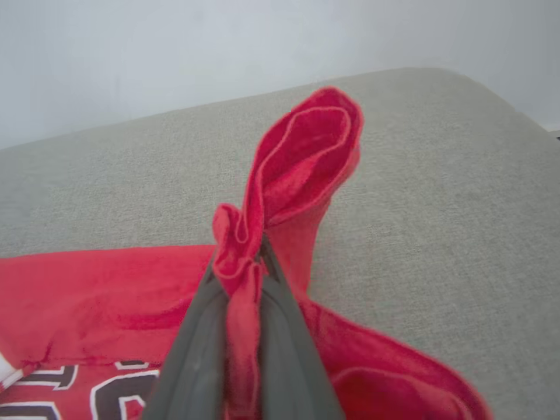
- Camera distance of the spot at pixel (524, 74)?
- about 55.3 cm
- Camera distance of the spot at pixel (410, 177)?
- about 23.3 cm
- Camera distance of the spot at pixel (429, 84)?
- about 34.8 cm
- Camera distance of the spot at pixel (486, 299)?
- about 16.6 cm
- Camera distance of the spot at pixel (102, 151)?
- about 30.2 cm
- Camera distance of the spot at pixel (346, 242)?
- about 19.5 cm
